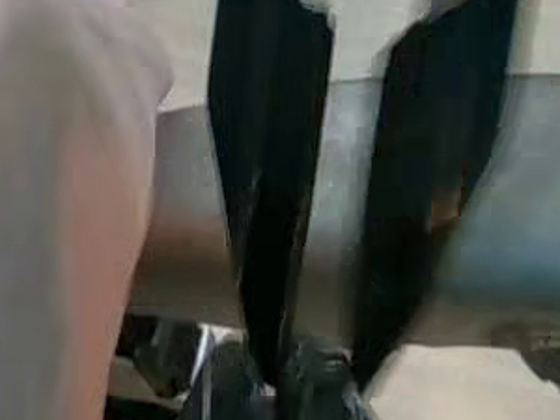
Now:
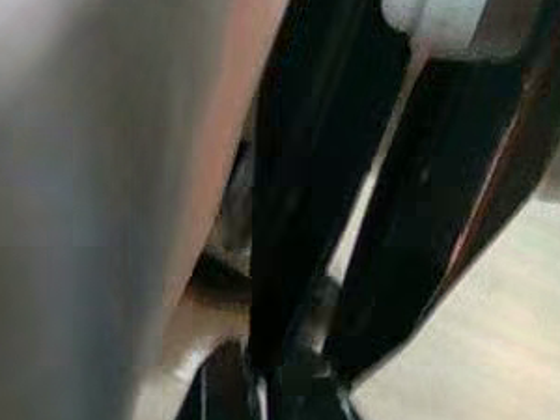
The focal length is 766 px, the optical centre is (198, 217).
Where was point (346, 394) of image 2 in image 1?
on the gripper
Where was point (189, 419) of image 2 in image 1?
on the gripper
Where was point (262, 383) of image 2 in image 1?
on the gripper
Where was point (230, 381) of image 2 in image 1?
on the gripper
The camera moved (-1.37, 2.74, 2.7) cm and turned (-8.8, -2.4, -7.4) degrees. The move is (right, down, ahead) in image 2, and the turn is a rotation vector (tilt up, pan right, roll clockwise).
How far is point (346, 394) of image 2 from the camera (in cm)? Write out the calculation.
Same point in image 1: it moves with the camera, so can't triangulate
Depth ≈ 8.9 cm
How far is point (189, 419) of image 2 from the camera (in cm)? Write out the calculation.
Same point in image 1: it moves with the camera, so can't triangulate
Depth ≈ 8.3 cm
